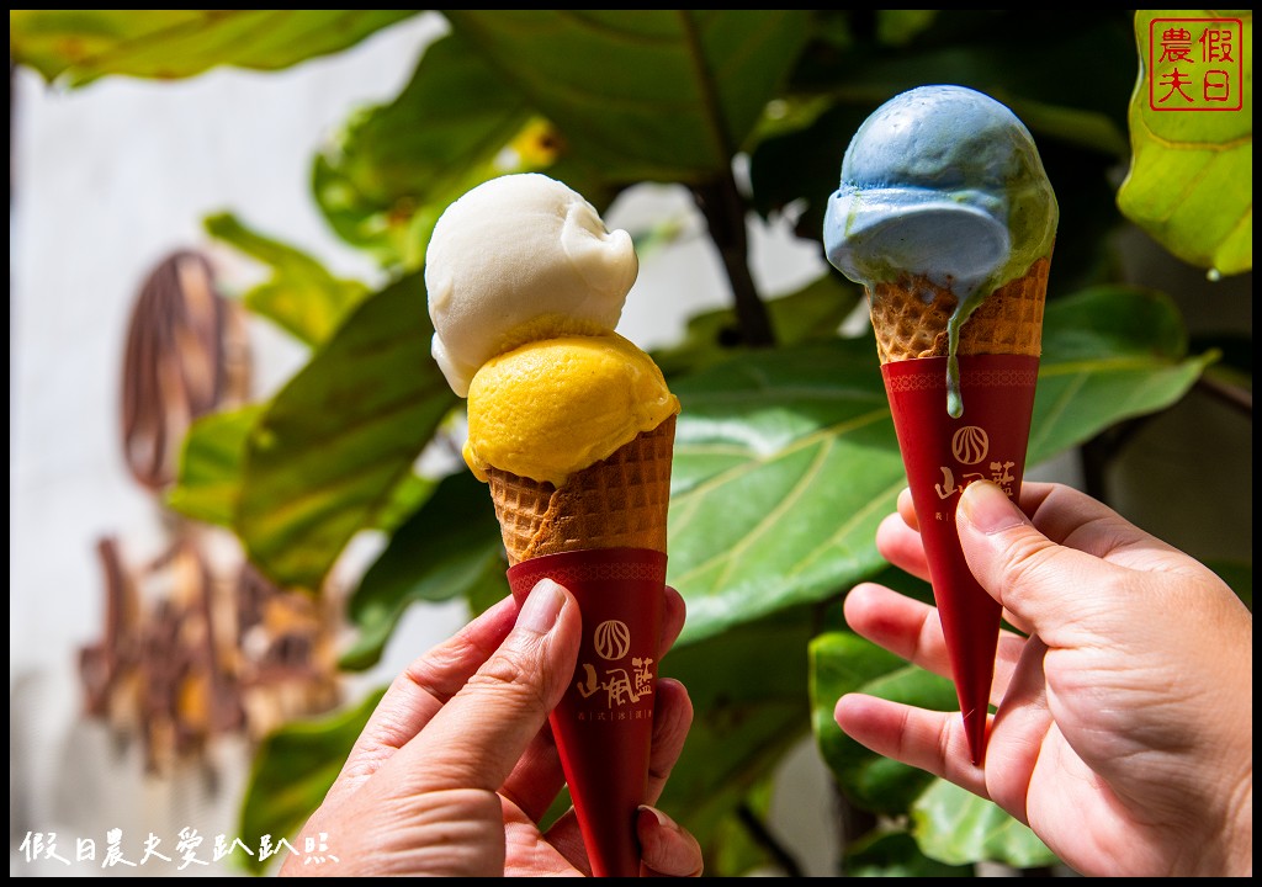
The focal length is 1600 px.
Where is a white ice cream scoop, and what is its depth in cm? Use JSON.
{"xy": [521, 271], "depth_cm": 42.4}
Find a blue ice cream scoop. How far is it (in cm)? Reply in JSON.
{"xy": [940, 197], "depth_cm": 40.9}
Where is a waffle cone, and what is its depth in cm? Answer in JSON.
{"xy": [589, 503], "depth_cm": 42.9}
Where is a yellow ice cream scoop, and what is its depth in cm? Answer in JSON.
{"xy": [563, 405], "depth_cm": 41.4}
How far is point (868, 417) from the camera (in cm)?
55.8
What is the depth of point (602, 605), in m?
0.43
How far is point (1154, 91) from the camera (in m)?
0.48
